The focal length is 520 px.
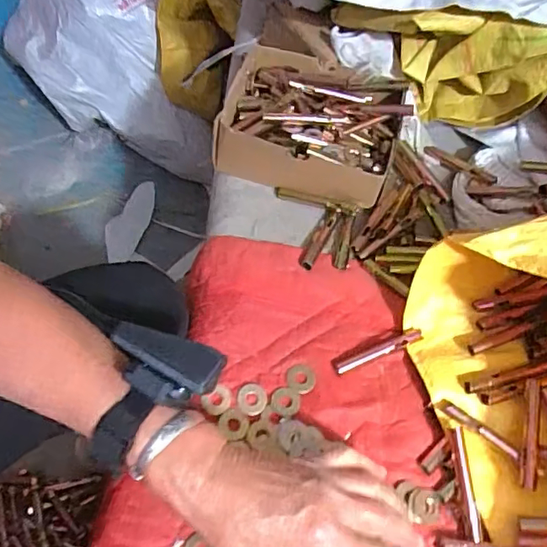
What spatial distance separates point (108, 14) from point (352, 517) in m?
0.972

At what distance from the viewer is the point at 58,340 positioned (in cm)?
33.7

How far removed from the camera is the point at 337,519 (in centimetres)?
30.9

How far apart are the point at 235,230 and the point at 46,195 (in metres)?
0.690

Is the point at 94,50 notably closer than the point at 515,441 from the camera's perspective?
No

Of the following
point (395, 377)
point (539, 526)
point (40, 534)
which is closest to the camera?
point (539, 526)

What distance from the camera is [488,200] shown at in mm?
578

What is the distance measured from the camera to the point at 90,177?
42.38 inches

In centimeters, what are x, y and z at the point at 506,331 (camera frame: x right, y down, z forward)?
(20.2, 5.0, 45.5)

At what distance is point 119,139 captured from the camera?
1097 millimetres

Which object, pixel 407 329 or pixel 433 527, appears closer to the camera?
pixel 433 527

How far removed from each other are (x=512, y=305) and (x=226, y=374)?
0.850 feet

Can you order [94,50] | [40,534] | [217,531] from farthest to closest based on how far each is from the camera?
[94,50] > [40,534] > [217,531]

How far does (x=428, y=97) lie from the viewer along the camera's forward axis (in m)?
0.638

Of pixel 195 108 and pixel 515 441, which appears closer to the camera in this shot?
pixel 515 441

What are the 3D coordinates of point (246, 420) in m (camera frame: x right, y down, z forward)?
(-0.022, 0.118, 0.420)

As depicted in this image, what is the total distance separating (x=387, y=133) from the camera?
1.819 ft

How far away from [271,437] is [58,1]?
0.941 metres

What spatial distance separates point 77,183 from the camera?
1.070 meters

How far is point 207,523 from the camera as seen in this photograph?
304 millimetres

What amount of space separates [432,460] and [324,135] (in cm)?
32.2

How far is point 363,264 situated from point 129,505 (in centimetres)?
29.7

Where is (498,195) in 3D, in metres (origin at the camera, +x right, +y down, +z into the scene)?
(0.248, -0.086, 0.576)
